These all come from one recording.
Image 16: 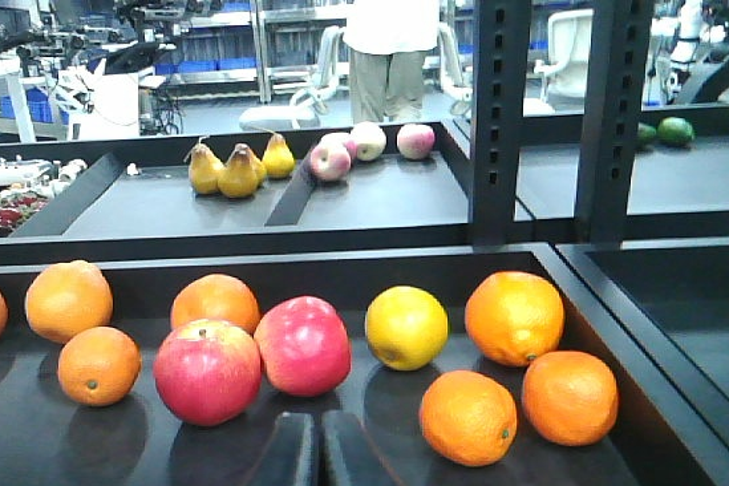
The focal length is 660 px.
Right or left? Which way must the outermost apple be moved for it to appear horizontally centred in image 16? right
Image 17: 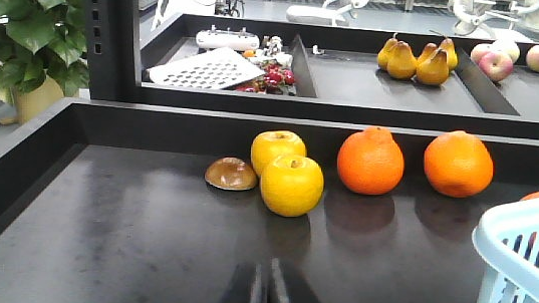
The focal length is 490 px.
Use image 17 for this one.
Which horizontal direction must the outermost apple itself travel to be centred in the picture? left
